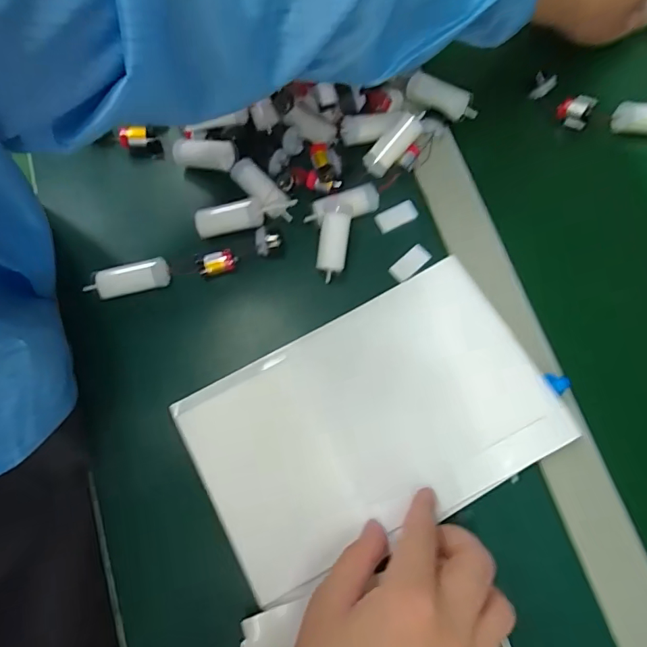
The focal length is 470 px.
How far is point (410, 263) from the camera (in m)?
0.358
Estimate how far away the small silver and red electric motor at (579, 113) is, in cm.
39.1
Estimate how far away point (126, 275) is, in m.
0.339
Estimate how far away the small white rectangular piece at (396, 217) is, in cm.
37.1
